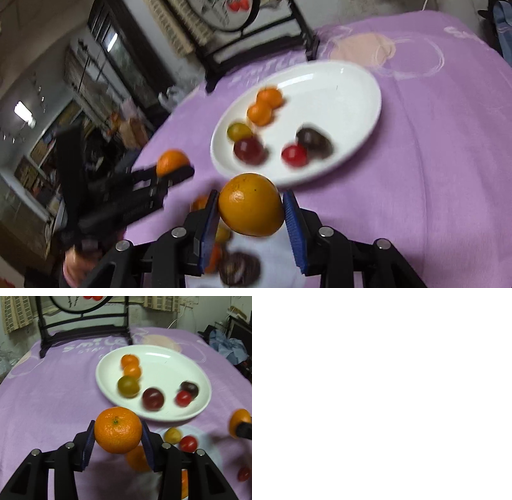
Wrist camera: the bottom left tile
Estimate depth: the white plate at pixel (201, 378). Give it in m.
0.248 meters.
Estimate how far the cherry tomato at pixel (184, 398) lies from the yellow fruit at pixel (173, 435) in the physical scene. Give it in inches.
2.9 inches.
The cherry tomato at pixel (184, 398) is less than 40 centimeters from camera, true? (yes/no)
Yes.
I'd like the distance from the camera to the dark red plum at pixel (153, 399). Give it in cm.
18.0 centimeters.
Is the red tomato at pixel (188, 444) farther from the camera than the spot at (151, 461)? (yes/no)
Yes.
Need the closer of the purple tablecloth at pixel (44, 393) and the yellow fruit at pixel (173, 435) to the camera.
The yellow fruit.
